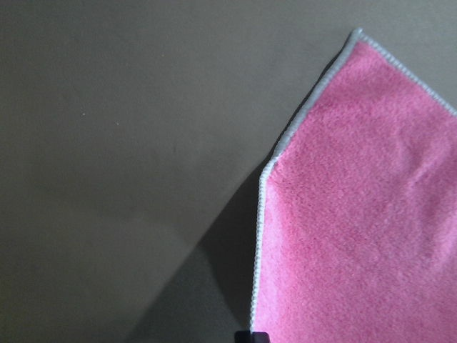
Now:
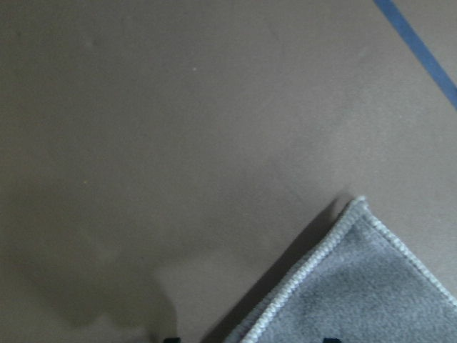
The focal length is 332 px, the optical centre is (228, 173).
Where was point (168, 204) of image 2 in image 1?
[215, 59]
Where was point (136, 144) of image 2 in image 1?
[184, 19]
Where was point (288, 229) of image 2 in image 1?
[305, 66]
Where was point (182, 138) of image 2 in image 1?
[215, 10]
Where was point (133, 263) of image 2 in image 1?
[200, 103]
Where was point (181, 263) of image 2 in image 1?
[232, 100]
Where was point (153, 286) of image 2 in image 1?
[217, 118]
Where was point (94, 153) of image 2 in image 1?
[158, 30]
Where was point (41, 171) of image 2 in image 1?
[127, 48]
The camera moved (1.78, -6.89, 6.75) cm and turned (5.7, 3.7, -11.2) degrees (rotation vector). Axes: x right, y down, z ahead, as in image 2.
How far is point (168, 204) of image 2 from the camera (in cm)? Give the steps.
Match in image 1: (215, 59)
Lens distortion: small
With the camera's turn undone = (215, 59) rotated by (-5.7, -3.7, 11.2) degrees = (213, 92)
Shift in y = 92 - 204 = -112 px
Pixels from centre = 92 - 173 = -81 px
Depth = (focal length * move down - pixels from centre * move ahead) / shift = (332 * (-6.89) - (-81) * 6.75) / (-112) = (-2287.48 - (-546.75)) / (-112) = -1740.73 / (-112) = 15.5 cm
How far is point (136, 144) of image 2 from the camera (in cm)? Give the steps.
Match in image 1: (184, 19)
Lens distortion: small
With the camera's turn undone = (184, 19) rotated by (-5.7, -3.7, 11.2) degrees = (191, 49)
Shift in y = 49 - 144 = -95 px
Pixels from centre = 49 - 173 = -124 px
Depth = (focal length * move down - pixels from centre * move ahead) / shift = (332 * (-6.89) - (-124) * 6.75) / (-95) = (-2287.48 - (-837)) / (-95) = -1450.48 / (-95) = 15.3 cm
